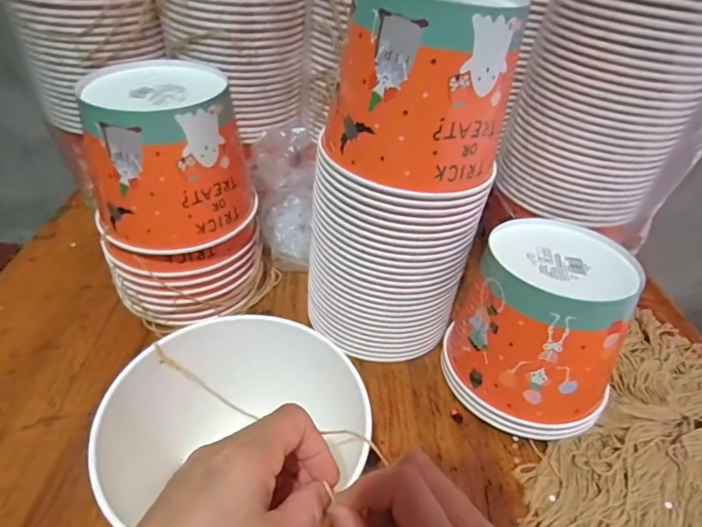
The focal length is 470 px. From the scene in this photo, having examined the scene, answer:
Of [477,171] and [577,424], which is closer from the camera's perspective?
[477,171]

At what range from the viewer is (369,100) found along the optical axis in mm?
351

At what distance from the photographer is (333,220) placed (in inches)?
18.69

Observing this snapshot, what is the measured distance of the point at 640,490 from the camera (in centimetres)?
38.1

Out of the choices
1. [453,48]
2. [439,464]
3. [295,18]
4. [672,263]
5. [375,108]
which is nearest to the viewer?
[453,48]

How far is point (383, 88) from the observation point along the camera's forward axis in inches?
13.38

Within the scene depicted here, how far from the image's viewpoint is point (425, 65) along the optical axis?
32.3 cm

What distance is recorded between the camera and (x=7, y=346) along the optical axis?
18.67 inches

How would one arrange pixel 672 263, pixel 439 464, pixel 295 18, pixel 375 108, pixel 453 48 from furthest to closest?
pixel 672 263
pixel 295 18
pixel 439 464
pixel 375 108
pixel 453 48

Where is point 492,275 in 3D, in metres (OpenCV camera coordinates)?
(0.124, 0.010, 0.408)

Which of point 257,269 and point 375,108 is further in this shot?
point 257,269

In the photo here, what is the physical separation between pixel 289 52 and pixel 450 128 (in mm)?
281

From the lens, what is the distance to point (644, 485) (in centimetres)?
38.3

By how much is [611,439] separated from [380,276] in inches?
10.20

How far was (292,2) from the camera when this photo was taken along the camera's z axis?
1.693ft

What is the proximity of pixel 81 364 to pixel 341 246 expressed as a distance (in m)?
0.29

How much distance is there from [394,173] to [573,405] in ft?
0.86

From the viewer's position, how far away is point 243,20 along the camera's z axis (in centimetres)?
50.5

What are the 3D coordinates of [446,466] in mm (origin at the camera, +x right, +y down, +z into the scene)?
(85, 182, 418)

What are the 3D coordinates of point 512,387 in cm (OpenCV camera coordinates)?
(14.4, 11.0, 41.4)

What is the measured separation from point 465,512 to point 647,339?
1.415 ft

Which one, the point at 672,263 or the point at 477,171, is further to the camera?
the point at 672,263

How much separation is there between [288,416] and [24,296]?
0.45 m
